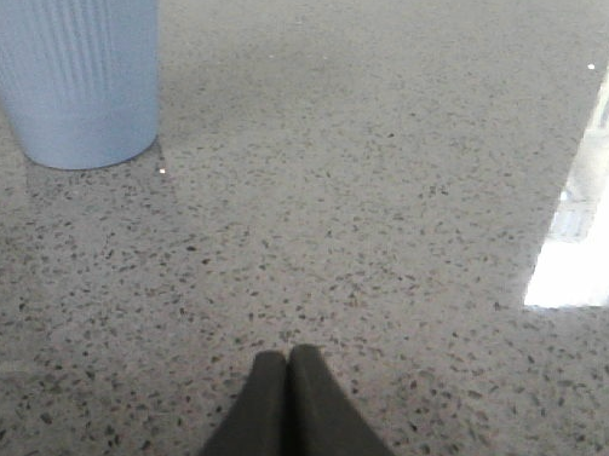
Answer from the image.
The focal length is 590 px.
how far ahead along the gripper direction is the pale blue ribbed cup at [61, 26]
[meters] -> Approximately 0.112 meters.
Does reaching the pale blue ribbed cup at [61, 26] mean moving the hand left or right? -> Left!
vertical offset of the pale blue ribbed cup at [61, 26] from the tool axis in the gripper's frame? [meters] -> Up by 0.065 meters.
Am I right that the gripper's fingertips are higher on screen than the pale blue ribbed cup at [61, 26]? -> No.
